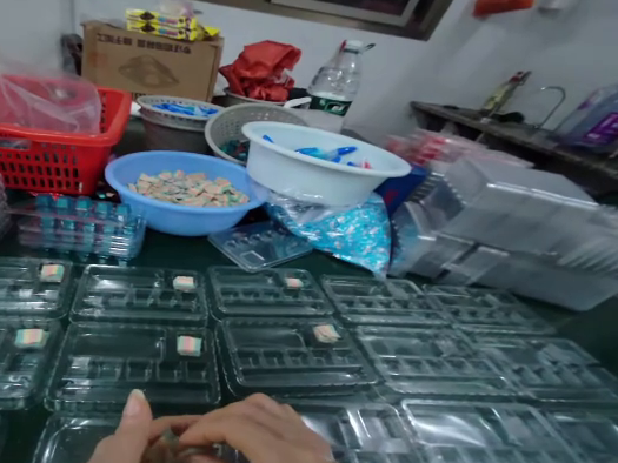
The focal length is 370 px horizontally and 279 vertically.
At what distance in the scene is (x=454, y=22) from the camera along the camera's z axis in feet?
6.517

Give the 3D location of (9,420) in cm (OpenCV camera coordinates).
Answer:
(-22.3, 19.6, 22.1)

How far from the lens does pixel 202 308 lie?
0.422 m

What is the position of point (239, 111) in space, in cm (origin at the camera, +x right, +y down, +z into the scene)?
(-15.6, -35.5, 84.3)

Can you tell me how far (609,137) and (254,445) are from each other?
1891 millimetres

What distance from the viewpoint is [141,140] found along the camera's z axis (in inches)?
33.78

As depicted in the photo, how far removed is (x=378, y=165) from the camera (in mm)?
703

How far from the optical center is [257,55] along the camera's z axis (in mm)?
1263

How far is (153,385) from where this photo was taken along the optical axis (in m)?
0.304

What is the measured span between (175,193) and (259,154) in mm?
167

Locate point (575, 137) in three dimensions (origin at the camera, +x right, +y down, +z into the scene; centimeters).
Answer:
(93.8, -45.7, 179.3)

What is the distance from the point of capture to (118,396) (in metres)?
0.276

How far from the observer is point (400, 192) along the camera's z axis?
0.807m

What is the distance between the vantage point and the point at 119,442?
0.169 m

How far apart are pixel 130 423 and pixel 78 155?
0.537 metres

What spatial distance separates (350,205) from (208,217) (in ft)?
0.712
